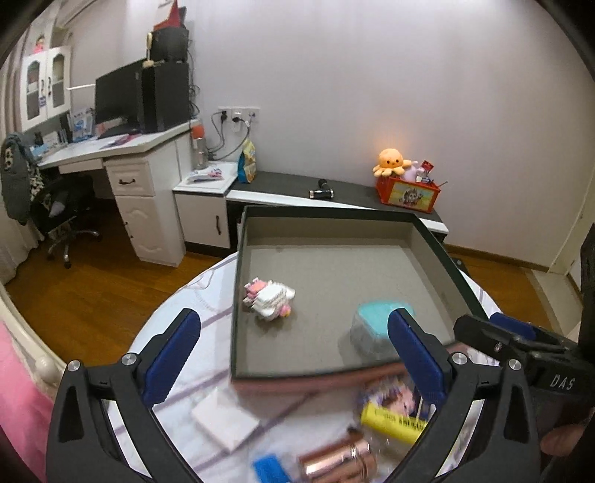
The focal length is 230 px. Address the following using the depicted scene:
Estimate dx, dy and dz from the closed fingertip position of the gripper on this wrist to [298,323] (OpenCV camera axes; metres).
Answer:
(0.007, 0.053, 0.113)

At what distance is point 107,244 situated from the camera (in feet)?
4.230

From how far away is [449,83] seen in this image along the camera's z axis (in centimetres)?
83.0

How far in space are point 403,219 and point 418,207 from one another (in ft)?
3.149

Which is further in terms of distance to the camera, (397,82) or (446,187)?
(446,187)

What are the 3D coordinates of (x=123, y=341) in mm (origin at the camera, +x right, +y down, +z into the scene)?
(-812, 468, 808)

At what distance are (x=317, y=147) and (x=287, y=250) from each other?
107.3 cm

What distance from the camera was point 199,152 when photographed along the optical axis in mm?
1172

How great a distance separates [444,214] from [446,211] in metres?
0.028

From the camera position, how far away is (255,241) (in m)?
0.340

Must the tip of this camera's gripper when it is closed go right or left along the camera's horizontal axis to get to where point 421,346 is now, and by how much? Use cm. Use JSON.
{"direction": "right", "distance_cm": 5.2}

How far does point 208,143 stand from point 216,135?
8.0 centimetres

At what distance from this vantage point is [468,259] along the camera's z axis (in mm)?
1511

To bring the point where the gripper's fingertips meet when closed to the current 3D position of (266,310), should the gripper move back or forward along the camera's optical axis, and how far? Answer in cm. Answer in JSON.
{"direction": "forward", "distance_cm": 9.4}

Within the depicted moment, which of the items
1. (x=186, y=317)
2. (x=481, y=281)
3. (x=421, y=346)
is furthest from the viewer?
(x=481, y=281)

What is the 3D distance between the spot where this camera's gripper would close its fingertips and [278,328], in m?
0.120

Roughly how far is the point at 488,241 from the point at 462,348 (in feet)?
6.406

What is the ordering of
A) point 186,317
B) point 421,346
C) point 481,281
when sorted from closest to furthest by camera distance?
point 421,346
point 186,317
point 481,281

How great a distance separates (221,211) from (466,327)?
3.721 feet

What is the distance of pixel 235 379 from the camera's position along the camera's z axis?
0.481ft

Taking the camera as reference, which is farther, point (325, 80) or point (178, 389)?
point (325, 80)

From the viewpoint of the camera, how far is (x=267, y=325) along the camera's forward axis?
23.8cm

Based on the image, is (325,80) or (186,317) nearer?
(186,317)

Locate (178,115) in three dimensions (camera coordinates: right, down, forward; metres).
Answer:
(-0.616, -0.697, 0.989)

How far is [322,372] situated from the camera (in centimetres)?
15.1

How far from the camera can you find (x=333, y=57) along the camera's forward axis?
0.887 m

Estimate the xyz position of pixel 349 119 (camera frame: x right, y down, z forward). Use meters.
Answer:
(0.313, -0.690, 1.102)
